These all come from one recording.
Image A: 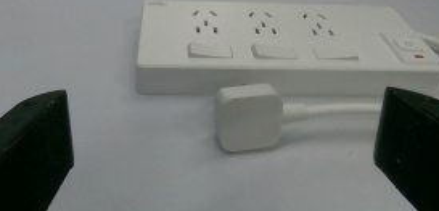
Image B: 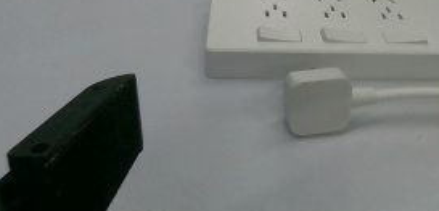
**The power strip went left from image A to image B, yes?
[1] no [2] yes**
[1]

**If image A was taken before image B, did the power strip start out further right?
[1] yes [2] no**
[2]

